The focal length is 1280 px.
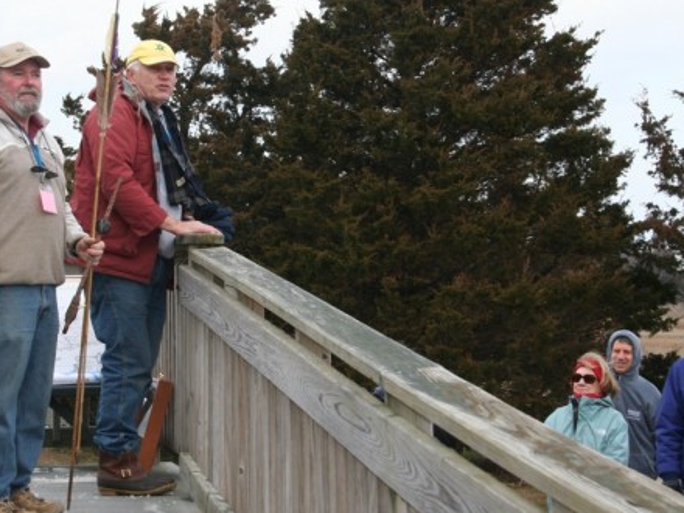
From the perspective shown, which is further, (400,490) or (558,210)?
(558,210)

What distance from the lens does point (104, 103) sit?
5.04 m

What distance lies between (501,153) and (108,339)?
27.0 meters

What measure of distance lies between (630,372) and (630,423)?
0.32 meters

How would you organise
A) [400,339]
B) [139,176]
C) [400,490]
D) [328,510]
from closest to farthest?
[400,490] < [328,510] < [139,176] < [400,339]

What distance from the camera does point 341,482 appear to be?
3507 millimetres

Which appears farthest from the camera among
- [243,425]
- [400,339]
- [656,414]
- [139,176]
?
[400,339]

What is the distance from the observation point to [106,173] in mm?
5336

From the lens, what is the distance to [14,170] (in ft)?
15.3

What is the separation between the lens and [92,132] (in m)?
5.39

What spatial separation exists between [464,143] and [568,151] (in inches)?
108

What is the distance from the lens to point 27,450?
4.96m

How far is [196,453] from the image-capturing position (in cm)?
555

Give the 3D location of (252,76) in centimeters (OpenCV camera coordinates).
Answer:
(-275, -553, 3956)

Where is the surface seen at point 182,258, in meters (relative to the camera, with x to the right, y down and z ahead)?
(-0.71, 0.01, 5.74)

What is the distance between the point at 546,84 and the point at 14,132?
28.9 metres

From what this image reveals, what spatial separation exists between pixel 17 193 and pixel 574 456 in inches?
114

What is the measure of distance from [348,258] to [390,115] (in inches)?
150

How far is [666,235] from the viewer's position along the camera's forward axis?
103ft

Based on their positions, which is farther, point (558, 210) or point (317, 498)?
point (558, 210)

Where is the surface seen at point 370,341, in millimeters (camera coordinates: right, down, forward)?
(77, 228, 3450)

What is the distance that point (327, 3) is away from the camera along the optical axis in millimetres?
35567

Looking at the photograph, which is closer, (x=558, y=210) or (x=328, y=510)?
(x=328, y=510)
